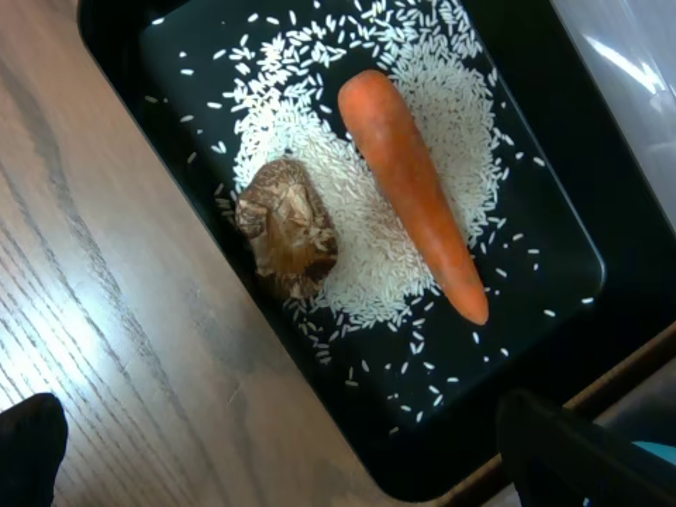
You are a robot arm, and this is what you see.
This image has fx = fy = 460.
<question>If we want the gripper farther from the carrot, do we nudge it right or left?</question>
<answer>left</answer>
<question>camera frame: the location of the carrot at 373,110 relative to the black tray at 611,259, as left/right, up/down, forward/back distances? Measure in inches.</question>
<answer>left by 5.6, up by 2.7 and back by 1.8</answer>
